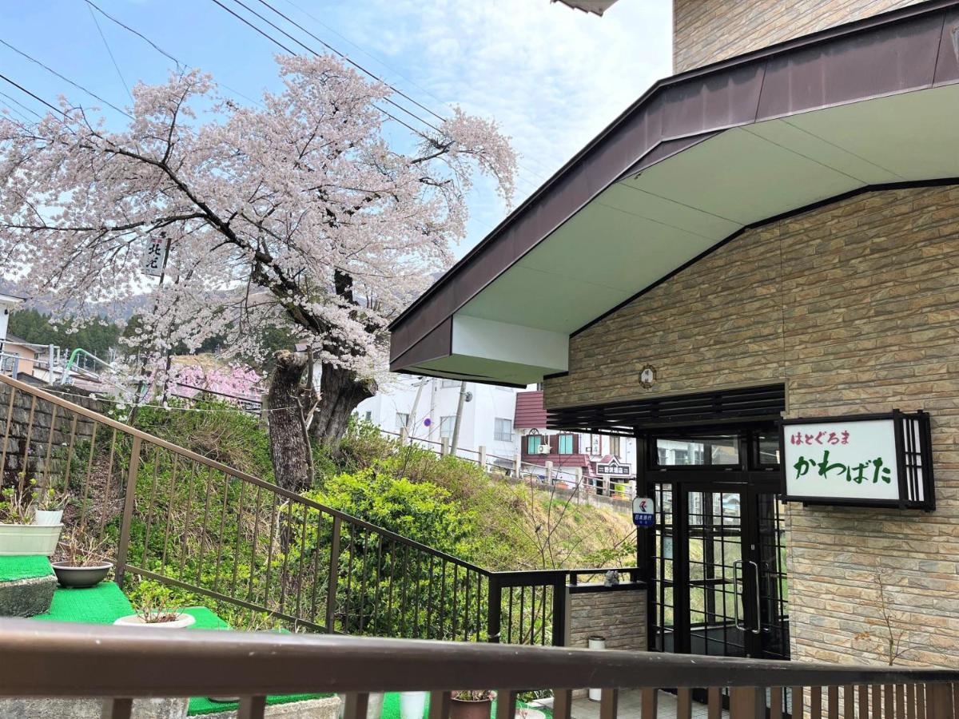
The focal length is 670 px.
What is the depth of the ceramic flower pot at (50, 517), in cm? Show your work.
Edges: (34, 517), (62, 518)
Physical size ≈ 17.8 cm
Size in pixels = √((62 − 34)² + (518 − 517)²) = 28 px
Distance = focal length × physical size / size in pixels = 670 × 17.8 / 28 = 425.9 cm
